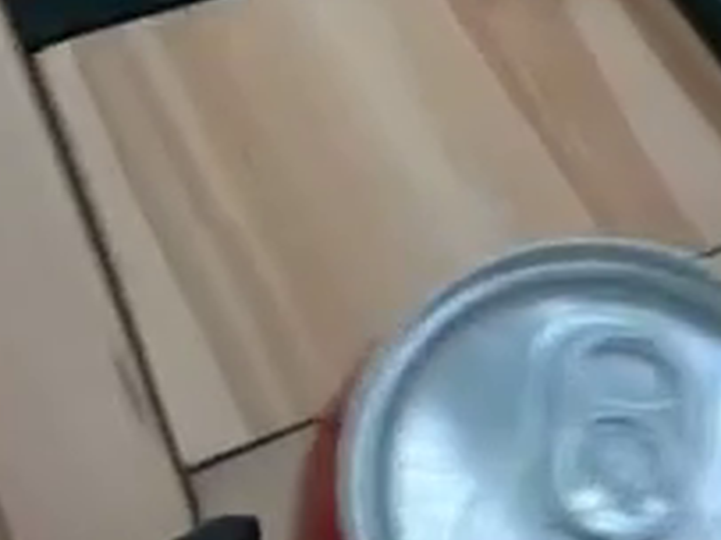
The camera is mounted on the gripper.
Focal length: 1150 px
the surface at (701, 445) ↔ the surface at (353, 307) distance ... 205 mm
real distance the surface at (502, 154) to the surface at (303, 143) ... 58 mm
the surface at (271, 385) range from camera ... 301 mm
further back: the surface at (701, 445) or the surface at (502, 154) ... The surface at (502, 154)
